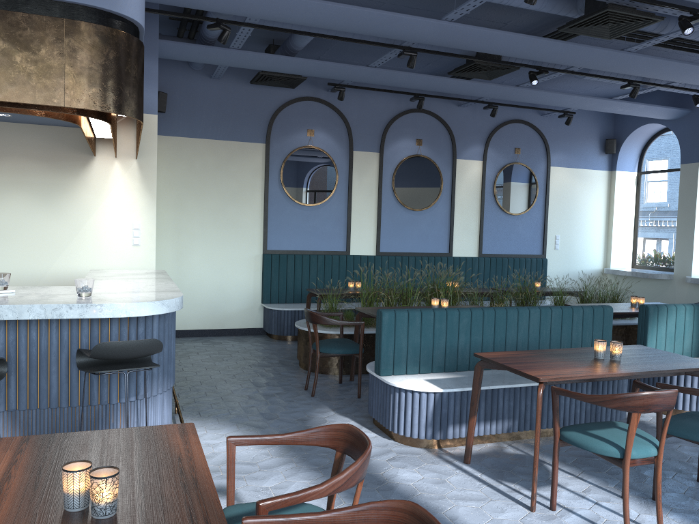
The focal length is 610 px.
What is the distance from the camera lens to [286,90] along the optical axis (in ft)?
27.8

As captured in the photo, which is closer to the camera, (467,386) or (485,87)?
(467,386)

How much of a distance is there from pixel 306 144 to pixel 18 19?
5.39 m

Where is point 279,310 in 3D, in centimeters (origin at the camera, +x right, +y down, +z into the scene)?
(-94, 65, 811)

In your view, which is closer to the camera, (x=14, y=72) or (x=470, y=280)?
(x=14, y=72)

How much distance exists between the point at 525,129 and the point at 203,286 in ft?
18.7

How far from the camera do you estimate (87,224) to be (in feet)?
20.4

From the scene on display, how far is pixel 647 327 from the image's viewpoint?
5.44 metres

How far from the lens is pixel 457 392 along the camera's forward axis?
14.1ft

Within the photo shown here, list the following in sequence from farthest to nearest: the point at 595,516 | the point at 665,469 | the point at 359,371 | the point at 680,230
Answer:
1. the point at 680,230
2. the point at 359,371
3. the point at 665,469
4. the point at 595,516

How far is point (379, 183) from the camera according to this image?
9008 mm

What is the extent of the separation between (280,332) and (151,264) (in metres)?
2.25

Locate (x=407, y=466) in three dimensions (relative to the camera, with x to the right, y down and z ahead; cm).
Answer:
(39, 135, 399)

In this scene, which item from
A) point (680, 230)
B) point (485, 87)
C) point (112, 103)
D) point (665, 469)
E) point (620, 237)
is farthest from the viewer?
point (620, 237)

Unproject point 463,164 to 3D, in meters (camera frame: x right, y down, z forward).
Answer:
(1.78, -1.54, 9.50)

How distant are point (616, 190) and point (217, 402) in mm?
8115

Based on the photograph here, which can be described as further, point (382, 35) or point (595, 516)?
point (382, 35)

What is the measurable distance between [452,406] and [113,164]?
4.26 meters

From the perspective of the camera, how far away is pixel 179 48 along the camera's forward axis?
21.4 ft

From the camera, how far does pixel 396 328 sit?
456 cm

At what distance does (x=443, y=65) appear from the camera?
28.3 ft

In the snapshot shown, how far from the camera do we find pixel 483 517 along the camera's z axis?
10.9ft

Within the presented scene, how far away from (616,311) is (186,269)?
5.34 metres
